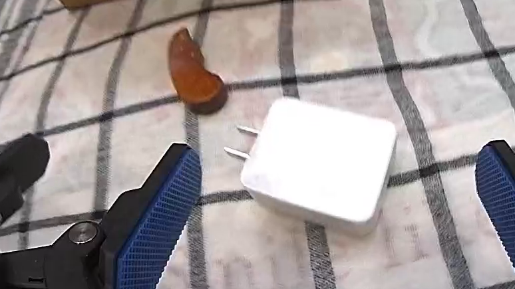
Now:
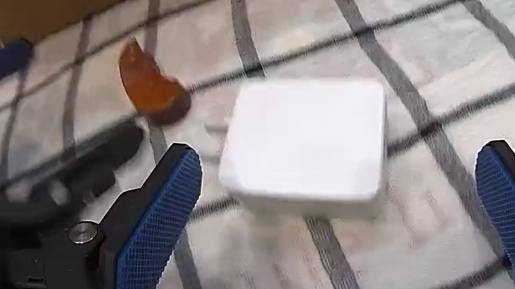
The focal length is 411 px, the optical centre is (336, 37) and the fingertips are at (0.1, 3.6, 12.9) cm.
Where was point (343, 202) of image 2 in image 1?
[338, 219]
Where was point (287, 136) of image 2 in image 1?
[305, 152]
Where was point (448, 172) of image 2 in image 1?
[435, 212]
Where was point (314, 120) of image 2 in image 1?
[332, 144]
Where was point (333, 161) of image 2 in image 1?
[339, 183]
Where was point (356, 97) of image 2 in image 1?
[371, 129]
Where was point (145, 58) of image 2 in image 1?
[193, 48]
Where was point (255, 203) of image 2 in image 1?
[265, 201]
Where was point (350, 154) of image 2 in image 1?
[355, 180]
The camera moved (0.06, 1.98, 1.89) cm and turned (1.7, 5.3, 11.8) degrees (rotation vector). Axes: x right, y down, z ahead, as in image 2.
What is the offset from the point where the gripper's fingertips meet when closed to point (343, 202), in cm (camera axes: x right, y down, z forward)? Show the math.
In image 1: (338, 219)
Lens distortion: too large to triangulate
Depth by eye ≈ 11.7 cm
Right of the camera ≈ 0.2 cm
Down from the camera ≈ 5.0 cm
From the fingertips = (right, down, depth) - fingertips = (0.2, 5.0, 11.7) - (0.1, 3.6, 12.9) = (0.1, 1.4, -1.2) cm
Is that point where the fingertips would close? yes
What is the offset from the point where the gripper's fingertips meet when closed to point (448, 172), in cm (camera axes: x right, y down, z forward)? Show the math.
In image 1: (435, 212)
Lens distortion: too large to triangulate
Depth by eye ≈ 13.7 cm
Right of the camera ≈ 4.0 cm
Down from the camera ≈ 4.8 cm
From the fingertips = (right, down, depth) - fingertips = (4.0, 4.8, 13.7) - (0.1, 3.6, 12.9) = (3.9, 1.2, 0.8) cm
Is that point where the fingertips would close? maybe
